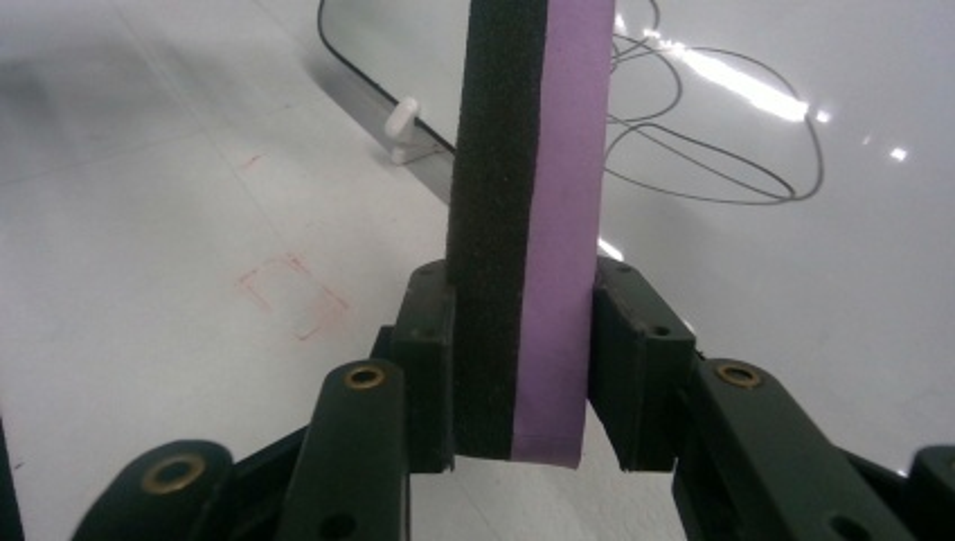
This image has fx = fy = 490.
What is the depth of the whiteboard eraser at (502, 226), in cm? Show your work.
Physical size ≈ 2.8 cm
Endpoints: (448, 223), (598, 234)
Size in the image = √((598 − 448)² + (234 − 223)²) = 150 px
Distance = focal length × physical size ÷ size in the image = 490 × 2.8 ÷ 150 = 9.1 cm
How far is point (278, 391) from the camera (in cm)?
17.7
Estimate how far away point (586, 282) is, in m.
0.090
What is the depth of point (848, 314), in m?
0.150
